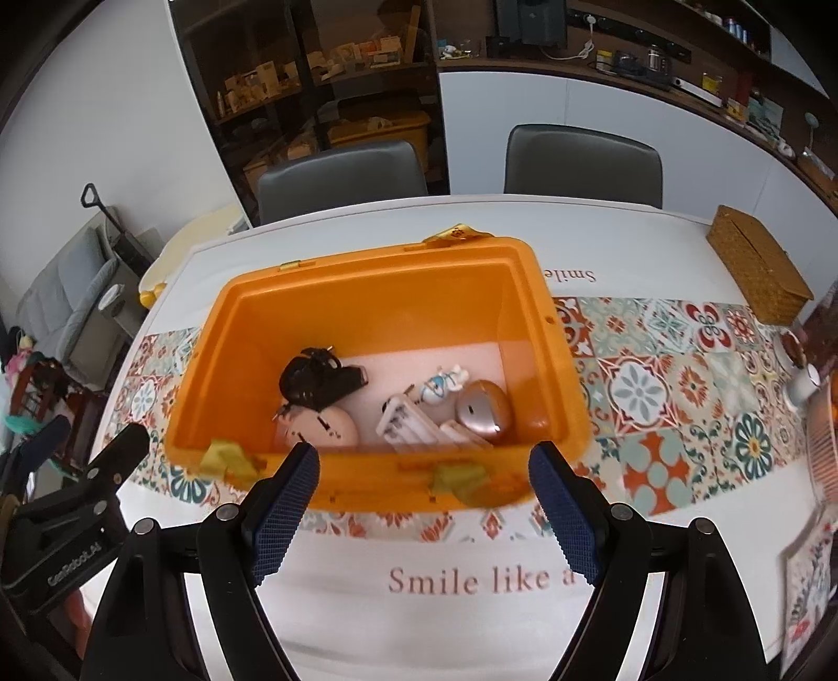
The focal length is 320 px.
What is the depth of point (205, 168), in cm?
115.0
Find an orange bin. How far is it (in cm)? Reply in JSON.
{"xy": [367, 294], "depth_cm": 29.0}
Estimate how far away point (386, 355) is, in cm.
36.6
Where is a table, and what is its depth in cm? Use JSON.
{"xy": [419, 618], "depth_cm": 22.1}
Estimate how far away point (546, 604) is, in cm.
21.4
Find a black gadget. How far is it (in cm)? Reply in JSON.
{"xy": [315, 380], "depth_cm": 32.0}
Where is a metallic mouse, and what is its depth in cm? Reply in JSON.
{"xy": [485, 414], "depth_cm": 28.4}
